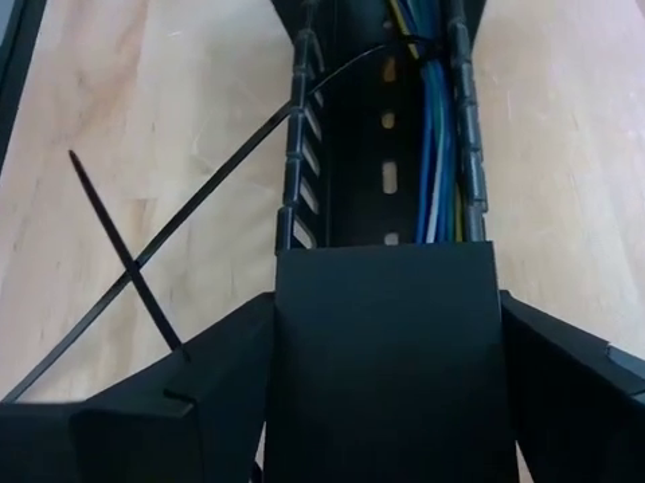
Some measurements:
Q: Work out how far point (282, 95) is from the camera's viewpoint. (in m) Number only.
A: 0.172
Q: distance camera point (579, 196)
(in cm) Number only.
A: 13.5
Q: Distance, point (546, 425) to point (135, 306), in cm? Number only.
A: 12.7
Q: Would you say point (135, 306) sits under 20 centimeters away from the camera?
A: yes
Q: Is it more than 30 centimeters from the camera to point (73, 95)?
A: no
